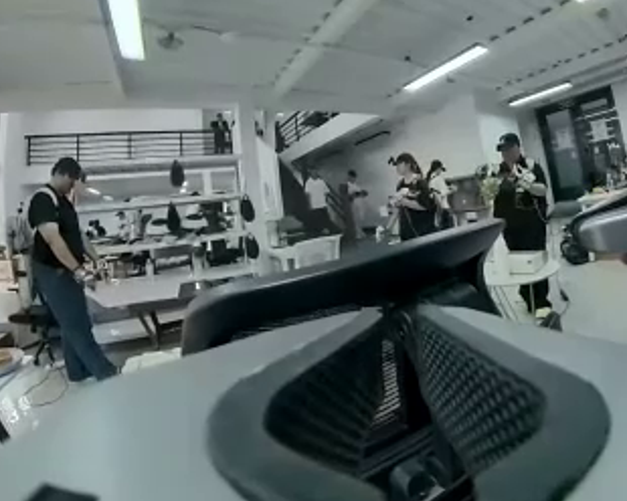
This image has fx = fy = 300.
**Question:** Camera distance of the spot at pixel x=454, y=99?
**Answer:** around 380.4 cm

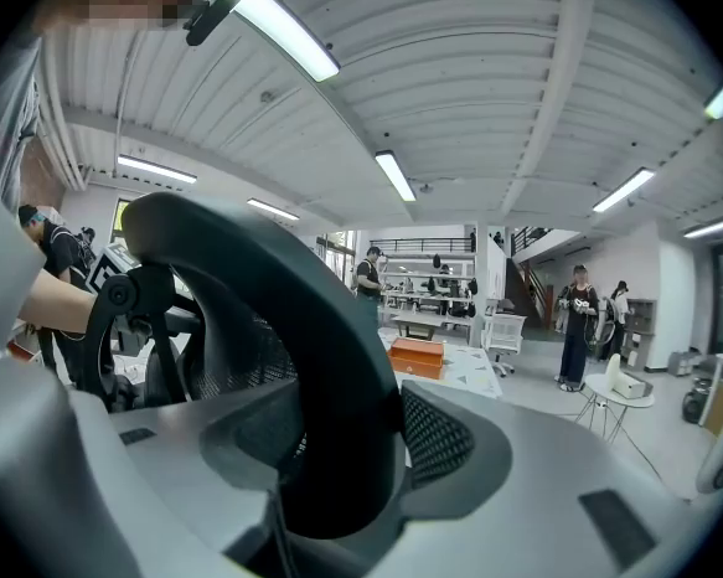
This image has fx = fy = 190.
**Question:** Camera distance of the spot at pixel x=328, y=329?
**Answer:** around 6.8 cm

